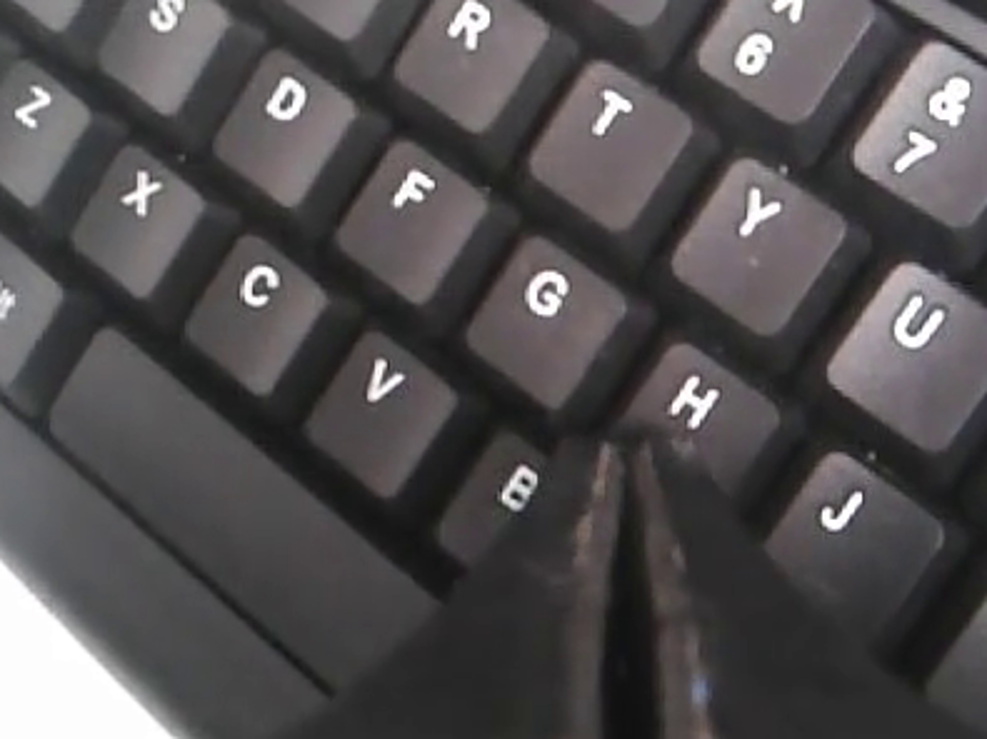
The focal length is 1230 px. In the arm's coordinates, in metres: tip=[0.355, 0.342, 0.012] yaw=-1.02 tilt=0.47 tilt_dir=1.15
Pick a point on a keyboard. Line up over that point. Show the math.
Keyboard: pixel (348, 101)
Spot straight below the gripper: (641, 580)
Offset right in the image ≈ -0.035 m
Offset up in the image ≈ 0.050 m
Image right, in the arm's axes = (cos(yaw), sin(yaw)) = (cos(-1.02), sin(-1.02)) = (0.523, -0.852)
Image up, in the arm's axes = (-sin(yaw), cos(yaw)) = (0.852, 0.523)
Move = offset right * image right + offset up * image up = -0.035 * (0.523, -0.852) + 0.050 * (0.852, 0.523) = (0.024, 0.056) m
Target = tip + move = (0.355, 0.342) + (0.024, 0.056) = (0.379, 0.398) m
Distance to move = sqrt(0.024^2 + 0.056^2) = 0.061 m
Lined up before moving (within 0.02 m)? 0.061 >= 0.02, so no
